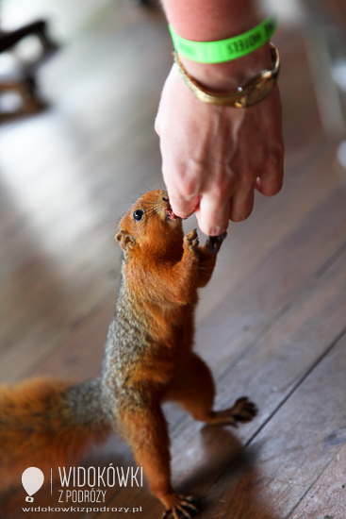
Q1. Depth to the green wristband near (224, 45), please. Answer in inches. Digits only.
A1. 20.3

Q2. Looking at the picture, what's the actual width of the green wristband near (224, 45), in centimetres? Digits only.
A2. 1.4

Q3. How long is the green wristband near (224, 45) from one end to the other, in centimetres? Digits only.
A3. 6.2

